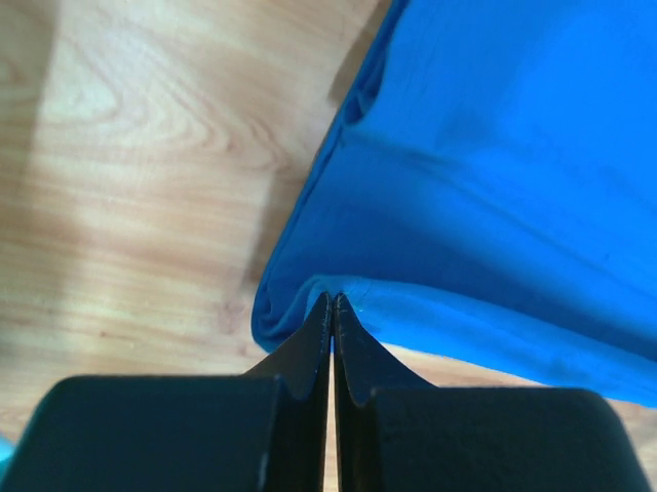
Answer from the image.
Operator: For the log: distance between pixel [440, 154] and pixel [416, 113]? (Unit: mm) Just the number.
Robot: 26
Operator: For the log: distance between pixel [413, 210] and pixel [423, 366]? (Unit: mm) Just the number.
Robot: 138
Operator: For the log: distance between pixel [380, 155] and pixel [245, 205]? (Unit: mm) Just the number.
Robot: 68
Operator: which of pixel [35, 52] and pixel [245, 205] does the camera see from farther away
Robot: pixel [245, 205]
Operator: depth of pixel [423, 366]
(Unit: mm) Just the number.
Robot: 297
